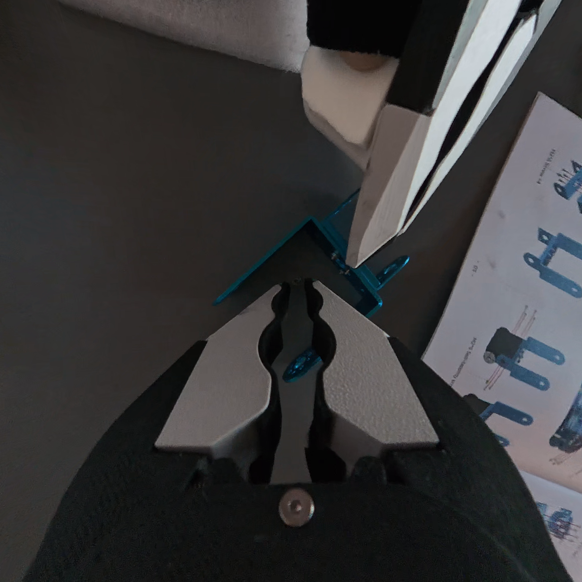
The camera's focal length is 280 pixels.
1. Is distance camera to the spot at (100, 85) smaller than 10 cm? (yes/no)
no
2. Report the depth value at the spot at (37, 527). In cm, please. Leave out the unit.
15.5
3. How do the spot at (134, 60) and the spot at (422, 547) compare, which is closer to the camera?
spot at (422, 547)
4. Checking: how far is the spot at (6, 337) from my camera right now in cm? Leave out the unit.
14.8
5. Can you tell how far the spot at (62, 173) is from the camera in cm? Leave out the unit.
14.6
